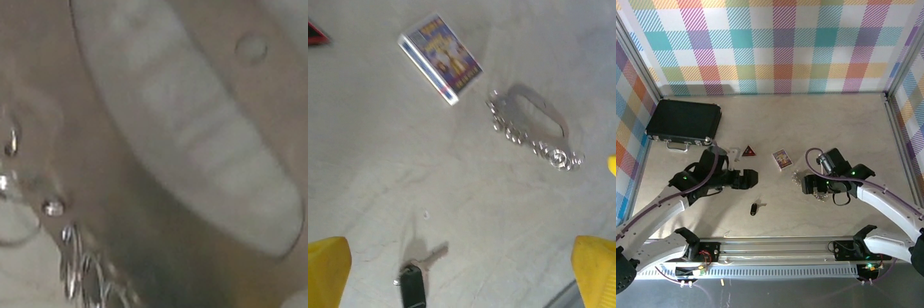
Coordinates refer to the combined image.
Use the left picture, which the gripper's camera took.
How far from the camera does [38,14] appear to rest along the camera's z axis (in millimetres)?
182

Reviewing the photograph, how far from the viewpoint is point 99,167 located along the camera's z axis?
0.593 feet

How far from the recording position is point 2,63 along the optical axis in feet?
0.598

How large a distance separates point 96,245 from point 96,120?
1.44 inches

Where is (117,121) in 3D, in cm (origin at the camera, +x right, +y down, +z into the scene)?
(-1.1, -0.9, 18.2)

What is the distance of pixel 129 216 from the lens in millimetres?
180

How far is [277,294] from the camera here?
179 millimetres

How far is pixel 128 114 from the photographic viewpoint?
0.181 metres

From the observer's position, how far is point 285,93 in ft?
0.591

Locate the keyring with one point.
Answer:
(159, 152)

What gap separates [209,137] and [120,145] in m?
0.025

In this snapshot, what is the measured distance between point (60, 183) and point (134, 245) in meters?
0.028

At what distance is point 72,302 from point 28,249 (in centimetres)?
2.1

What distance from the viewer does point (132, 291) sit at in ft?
0.589

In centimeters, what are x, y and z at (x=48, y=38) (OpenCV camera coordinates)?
(-3.1, -3.4, 18.2)
